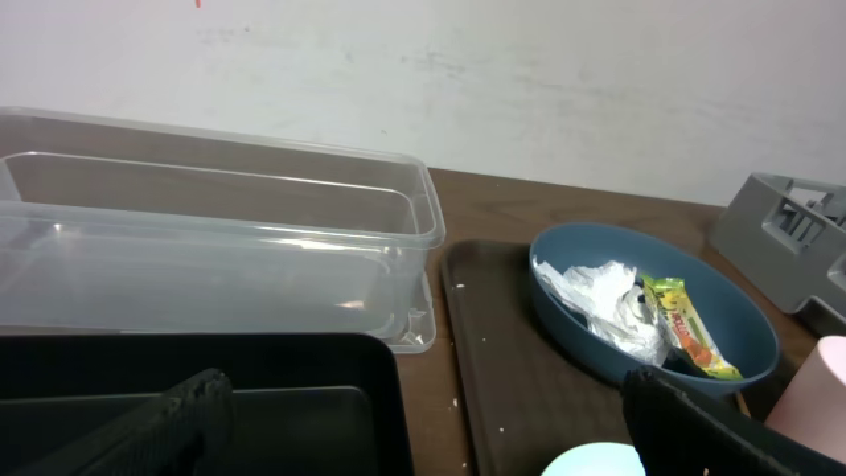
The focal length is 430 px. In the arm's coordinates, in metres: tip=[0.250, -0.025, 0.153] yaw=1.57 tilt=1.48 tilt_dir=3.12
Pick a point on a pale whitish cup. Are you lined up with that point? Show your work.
Pale whitish cup: pixel (807, 417)
Spot straight below the gripper: below the image
Gap right in the image ≈ 0.264 m
Gap up in the image ≈ 0.104 m
Image right, in the arm's axes = (cos(yaw), sin(yaw)) = (cos(1.57), sin(1.57)) = (0.001, 1.000)
Image up, in the arm's axes = (-sin(yaw), cos(yaw)) = (-1.000, 0.001)
Move = gap right * image right + gap up * image up = 0.264 * (0.001, 1.000) + 0.104 * (-1.000, 0.001) = (-0.104, 0.264) m
New position = tip + move = (0.250, -0.025) + (-0.104, 0.264) = (0.146, 0.239) m
Distance to move = sqrt((-0.104)^2 + 0.264^2) = 0.284 m
Lined up (within 0.02 m)? 0.284 >= 0.02, so no
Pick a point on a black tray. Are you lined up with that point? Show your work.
Black tray: pixel (315, 382)
Spot straight below the gripper: below the image
Gap right in the image ≈ -0.041 m
Gap up in the image ≈ 0.125 m
Image right, in the arm's axes = (cos(yaw), sin(yaw)) = (cos(1.57), sin(1.57)) = (0.001, 1.000)
Image up, in the arm's axes = (-sin(yaw), cos(yaw)) = (-1.000, 0.001)
Move = gap right * image right + gap up * image up = -0.041 * (0.001, 1.000) + 0.125 * (-1.000, 0.001) = (-0.125, -0.041) m
New position = tip + move = (0.250, -0.025) + (-0.125, -0.041) = (0.125, -0.066) m
Distance to move = sqrt((-0.125)^2 + (-0.041)^2) = 0.132 m
Lined up (within 0.02 m)? 0.132 >= 0.02, so no
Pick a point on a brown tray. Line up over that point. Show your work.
Brown tray: pixel (545, 410)
Spot straight below the gripper: below the image
Gap right in the image ≈ 0.117 m
Gap up in the image ≈ 0.127 m
Image right, in the arm's axes = (cos(yaw), sin(yaw)) = (cos(1.57), sin(1.57)) = (0.001, 1.000)
Image up, in the arm's axes = (-sin(yaw), cos(yaw)) = (-1.000, 0.001)
Move = gap right * image right + gap up * image up = 0.117 * (0.001, 1.000) + 0.127 * (-1.000, 0.001) = (-0.127, 0.117) m
New position = tip + move = (0.250, -0.025) + (-0.127, 0.117) = (0.123, 0.092) m
Distance to move = sqrt((-0.127)^2 + 0.117^2) = 0.173 m
Already lined up (within 0.02 m)? 0.173 >= 0.02, so no
